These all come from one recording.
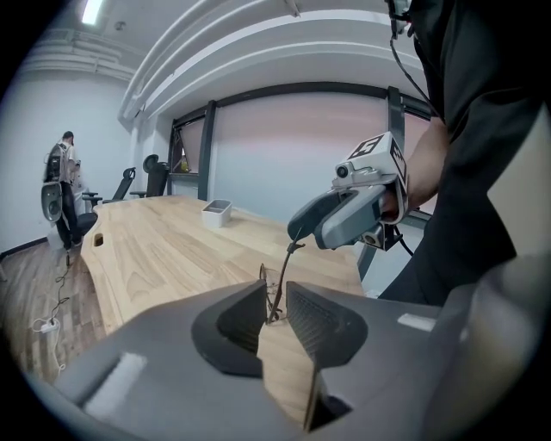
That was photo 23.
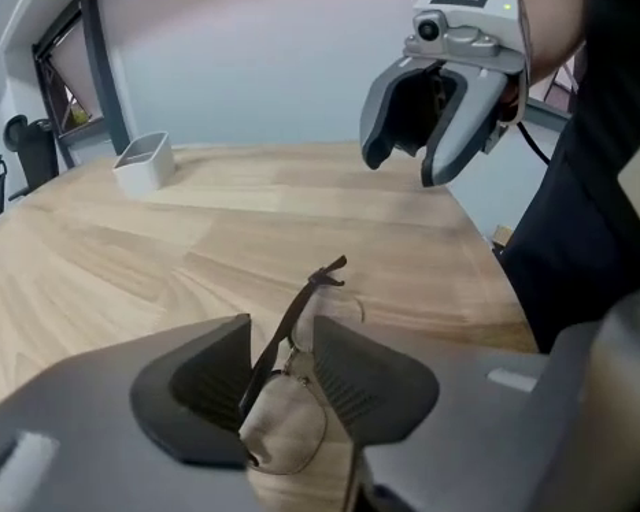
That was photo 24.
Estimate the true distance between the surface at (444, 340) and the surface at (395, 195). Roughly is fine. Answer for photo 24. 21 centimeters.
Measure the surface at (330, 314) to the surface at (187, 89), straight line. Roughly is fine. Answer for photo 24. 116 centimeters.
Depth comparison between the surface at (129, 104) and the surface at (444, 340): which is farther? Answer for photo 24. The surface at (129, 104).
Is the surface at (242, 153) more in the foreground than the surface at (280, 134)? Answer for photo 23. No.
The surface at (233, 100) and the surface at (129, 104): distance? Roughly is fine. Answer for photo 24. 73 centimeters.
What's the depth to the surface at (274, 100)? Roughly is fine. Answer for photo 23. 93 centimeters.
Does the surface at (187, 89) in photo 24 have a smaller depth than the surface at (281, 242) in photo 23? No.
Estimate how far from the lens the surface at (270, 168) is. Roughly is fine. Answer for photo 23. 108 centimeters.
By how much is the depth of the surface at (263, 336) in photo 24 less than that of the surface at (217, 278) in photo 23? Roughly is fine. 10 centimeters.
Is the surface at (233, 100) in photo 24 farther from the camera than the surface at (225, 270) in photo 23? Yes.
